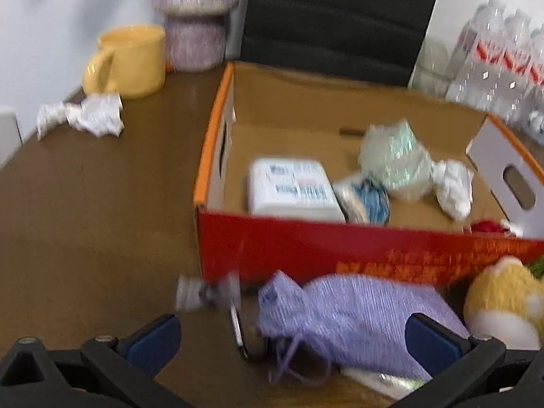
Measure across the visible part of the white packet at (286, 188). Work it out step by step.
True size ≈ 6.5 cm
Edge pixels: (246, 186), (333, 192)
Size in the image = √((333 - 246)² + (192 - 186)²) = 87 px
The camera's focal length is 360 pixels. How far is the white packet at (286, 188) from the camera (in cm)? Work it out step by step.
Depth = focal length × true size / size in the image = 360 × 6.5 / 87 = 26.9 cm
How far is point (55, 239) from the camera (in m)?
0.241
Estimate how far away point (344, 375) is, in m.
0.207
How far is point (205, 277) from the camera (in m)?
0.235
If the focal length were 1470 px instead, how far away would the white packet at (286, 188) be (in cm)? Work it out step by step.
Depth = focal length × true size / size in the image = 1470 × 6.5 / 87 = 109.8 cm
